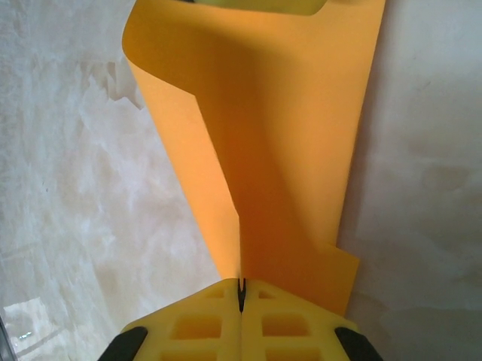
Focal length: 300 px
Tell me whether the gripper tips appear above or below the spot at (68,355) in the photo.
above
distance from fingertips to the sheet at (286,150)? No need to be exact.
0.05 m
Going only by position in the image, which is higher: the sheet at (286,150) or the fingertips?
the sheet at (286,150)
